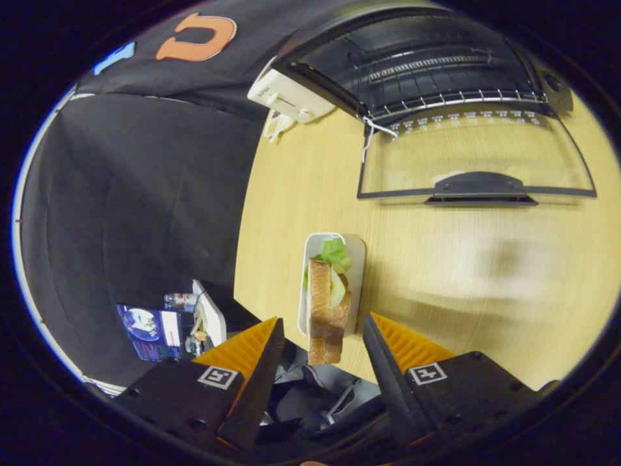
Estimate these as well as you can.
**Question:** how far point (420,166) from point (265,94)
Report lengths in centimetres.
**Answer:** 30.3 centimetres.

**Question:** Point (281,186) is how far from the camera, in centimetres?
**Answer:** 43.9 centimetres.

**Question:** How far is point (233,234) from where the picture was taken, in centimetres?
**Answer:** 97.6 centimetres.

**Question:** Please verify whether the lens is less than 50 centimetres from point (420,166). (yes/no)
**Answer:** Yes.

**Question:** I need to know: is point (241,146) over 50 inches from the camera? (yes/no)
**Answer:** No.

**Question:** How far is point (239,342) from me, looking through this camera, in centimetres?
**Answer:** 10.0 centimetres.

